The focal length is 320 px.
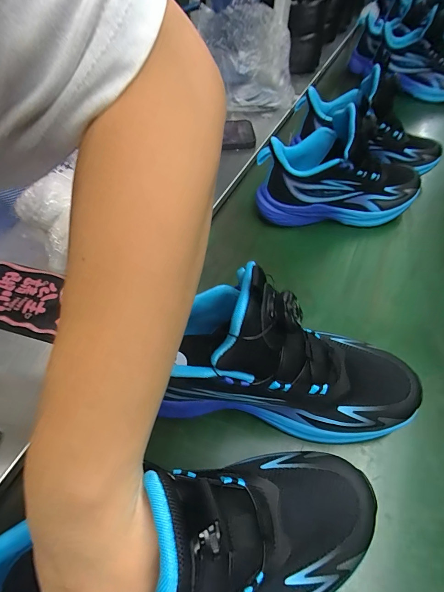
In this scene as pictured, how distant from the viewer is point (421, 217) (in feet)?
1.693

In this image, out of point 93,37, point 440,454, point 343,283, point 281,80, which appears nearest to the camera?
point 93,37

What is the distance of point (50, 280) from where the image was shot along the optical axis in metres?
0.373

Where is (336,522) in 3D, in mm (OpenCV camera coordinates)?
(80, 158, 222)

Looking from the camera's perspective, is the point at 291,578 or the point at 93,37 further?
the point at 291,578

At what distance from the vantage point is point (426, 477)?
0.281 metres

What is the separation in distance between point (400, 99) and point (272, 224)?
538mm

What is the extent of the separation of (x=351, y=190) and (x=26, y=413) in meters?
0.520

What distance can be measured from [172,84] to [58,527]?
0.189m

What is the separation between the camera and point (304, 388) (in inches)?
9.64

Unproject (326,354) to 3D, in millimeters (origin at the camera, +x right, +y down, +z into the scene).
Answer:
(86, 48, 262)

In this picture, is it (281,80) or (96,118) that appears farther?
(281,80)

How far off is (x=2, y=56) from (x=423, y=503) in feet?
1.286

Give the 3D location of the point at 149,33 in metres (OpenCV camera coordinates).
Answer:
(-0.027, -0.098, 0.118)

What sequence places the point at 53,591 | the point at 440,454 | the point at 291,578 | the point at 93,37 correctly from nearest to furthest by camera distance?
the point at 93,37
the point at 53,591
the point at 291,578
the point at 440,454

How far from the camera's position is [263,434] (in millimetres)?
308

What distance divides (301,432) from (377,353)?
102 mm

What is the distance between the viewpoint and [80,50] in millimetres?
116

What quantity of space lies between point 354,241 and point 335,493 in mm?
331

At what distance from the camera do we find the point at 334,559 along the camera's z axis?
21.3 centimetres

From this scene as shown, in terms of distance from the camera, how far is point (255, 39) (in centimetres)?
59.8

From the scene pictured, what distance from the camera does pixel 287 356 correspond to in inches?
9.28

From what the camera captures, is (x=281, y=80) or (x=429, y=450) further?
(x=281, y=80)
